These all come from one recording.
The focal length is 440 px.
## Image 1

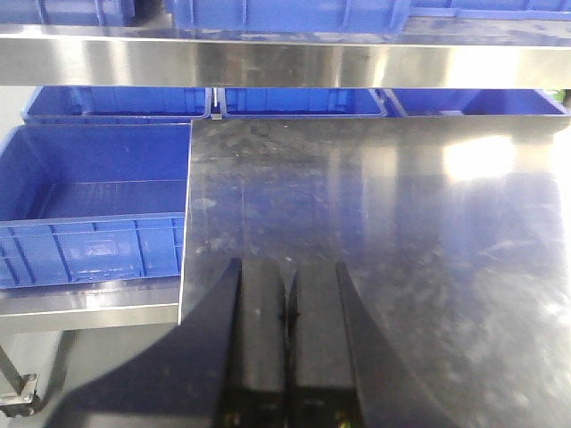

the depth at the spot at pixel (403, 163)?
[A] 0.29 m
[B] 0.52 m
B
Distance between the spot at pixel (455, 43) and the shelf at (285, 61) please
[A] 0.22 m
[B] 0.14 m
A
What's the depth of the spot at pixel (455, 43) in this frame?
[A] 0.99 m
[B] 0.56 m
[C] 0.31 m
B
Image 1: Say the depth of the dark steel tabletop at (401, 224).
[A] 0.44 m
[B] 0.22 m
A
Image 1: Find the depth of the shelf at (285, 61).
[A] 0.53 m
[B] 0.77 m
A
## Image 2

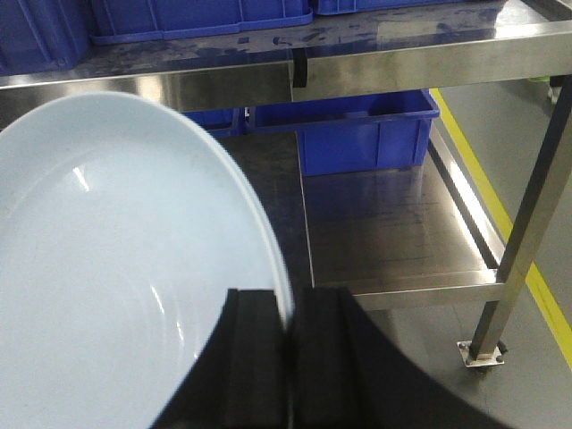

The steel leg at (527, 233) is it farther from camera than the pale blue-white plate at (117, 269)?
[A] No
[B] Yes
B
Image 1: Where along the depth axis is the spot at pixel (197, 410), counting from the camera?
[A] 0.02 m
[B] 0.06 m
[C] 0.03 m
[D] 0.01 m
B
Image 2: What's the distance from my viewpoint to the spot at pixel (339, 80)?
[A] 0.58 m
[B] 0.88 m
A
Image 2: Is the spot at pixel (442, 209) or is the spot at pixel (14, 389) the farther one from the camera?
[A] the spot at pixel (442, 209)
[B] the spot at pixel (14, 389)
A
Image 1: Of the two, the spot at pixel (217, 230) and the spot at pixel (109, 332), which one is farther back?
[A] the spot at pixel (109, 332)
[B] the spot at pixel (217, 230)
A
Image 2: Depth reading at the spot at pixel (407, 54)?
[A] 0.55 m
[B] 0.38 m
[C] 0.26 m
A
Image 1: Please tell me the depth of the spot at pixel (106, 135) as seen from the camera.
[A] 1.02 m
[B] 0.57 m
A
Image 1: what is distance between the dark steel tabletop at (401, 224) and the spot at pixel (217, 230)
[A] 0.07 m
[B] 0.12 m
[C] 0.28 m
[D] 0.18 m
D
